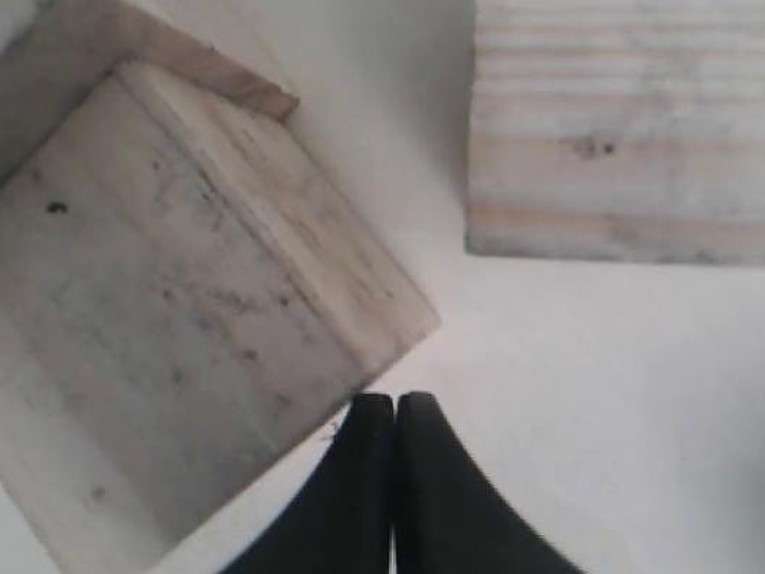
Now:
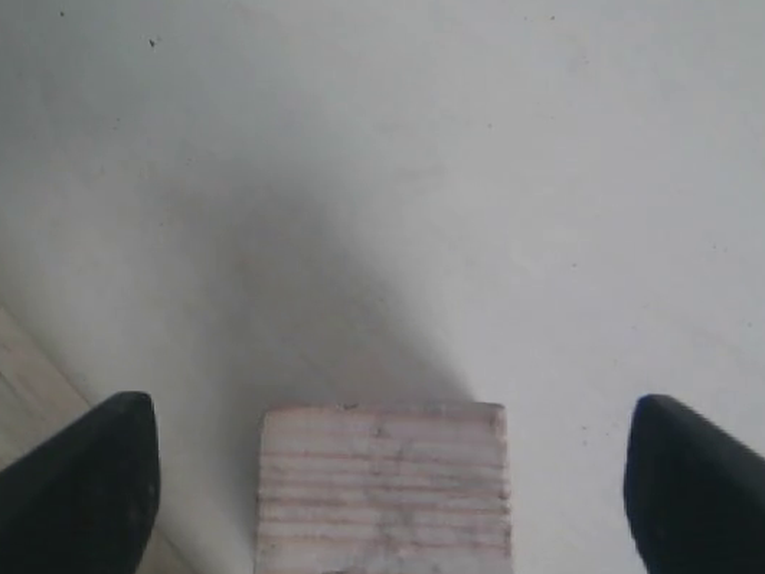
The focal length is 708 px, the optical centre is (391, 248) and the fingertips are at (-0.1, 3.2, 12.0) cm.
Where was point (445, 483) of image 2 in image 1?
[750, 18]
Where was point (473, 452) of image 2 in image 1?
out of view
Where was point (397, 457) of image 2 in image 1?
out of view
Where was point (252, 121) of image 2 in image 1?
out of view
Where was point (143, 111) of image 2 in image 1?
out of view
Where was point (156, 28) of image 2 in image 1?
out of view
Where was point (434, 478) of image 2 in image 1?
[733, 11]
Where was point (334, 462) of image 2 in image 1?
out of view
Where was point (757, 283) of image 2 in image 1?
out of view
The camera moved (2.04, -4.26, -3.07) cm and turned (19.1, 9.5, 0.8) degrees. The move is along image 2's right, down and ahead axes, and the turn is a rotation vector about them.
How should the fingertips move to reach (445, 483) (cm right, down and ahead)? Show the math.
In image 1: (750, 18)
Lens distortion: small
With the camera's turn undone = (750, 18) rotated by (-19.1, -9.5, -0.8) degrees = (598, 265)
Disparity in y = 265 - 483 = -218 px
Pixels from centre = 265 - 248 = 17 px
Depth = (focal length × move down - pixels from centre × move ahead) / disparity = (708 × (-4.26) - 17 × (-3.07)) / (-218) = (-3016.08 - (-52.19)) / (-218) = -2963.89 / (-218) = 13.6 cm
Right of the camera = (x - centre x) × depth / focal length = (445 - 391) × 13.6 / 708 = 1.0 cm
Down from the camera = (y - centre y) × depth / focal length = (483 - 248) × 13.6 / 708 = 4.5 cm
Offset = (right, down, depth) - fingertips = (1.0, 4.5, 13.6) - (-0.1, 3.2, 12.0) = (1.1, 1.3, 1.6) cm
Would closing now pinch that exact spot? maybe
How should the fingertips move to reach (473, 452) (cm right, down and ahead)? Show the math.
In image 1: out of view, so can't triangulate
Estimated depth ≈ 14.0 cm
Right of the camera = (x - centre x) × depth / focal length = (473 - 391) × 14.0 / 708 = 1.6 cm
Down from the camera = (y - centre y) × depth / focal length = (452 - 248) × 14.0 / 708 = 4.0 cm
Offset = (right, down, depth) - fingertips = (1.6, 4.0, 14.0) - (-0.1, 3.2, 12.0) = (1.7, 0.8, 2.0) cm
Would closing now pinch that exact spot? no
